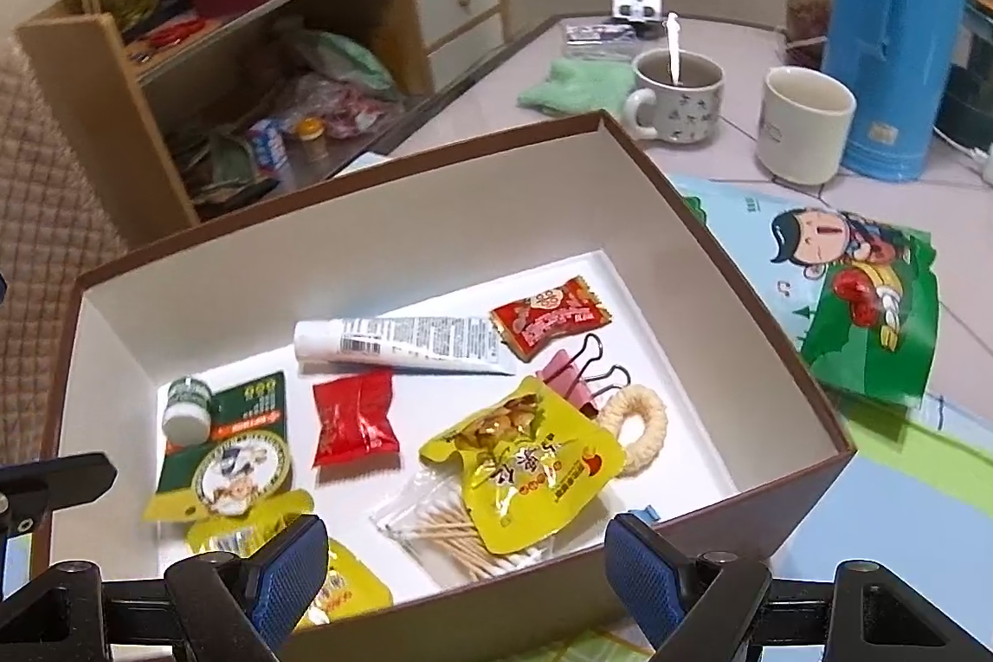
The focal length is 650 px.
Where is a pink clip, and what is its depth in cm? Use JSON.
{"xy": [583, 369], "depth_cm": 38.3}
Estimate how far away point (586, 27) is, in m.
0.673
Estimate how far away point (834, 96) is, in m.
0.456
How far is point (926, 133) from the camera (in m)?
0.459
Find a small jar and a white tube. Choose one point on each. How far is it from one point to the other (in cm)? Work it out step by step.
Small jar: pixel (188, 415), depth ≈ 37.4 cm
White tube: pixel (402, 343), depth ≈ 39.9 cm
Difference across the image ≈ 13.9 cm
Depth difference = 39.9 − 37.4 = 2.5 cm
Straight-line distance = √(difference across the image² + depth difference²) = √(13.9² + 2.5²) = 14.1 cm
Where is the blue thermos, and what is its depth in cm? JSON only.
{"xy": [895, 5], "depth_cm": 37.2}
